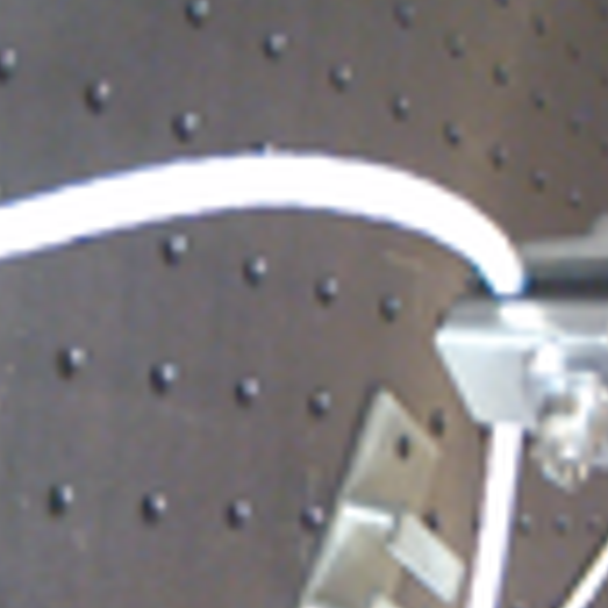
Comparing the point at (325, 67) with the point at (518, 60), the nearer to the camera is the point at (325, 67).
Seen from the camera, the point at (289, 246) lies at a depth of 20.7cm.
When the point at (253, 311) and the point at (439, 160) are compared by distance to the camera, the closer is the point at (253, 311).
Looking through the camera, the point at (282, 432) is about 20.3cm away.
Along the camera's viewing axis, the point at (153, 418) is 18.2cm out.
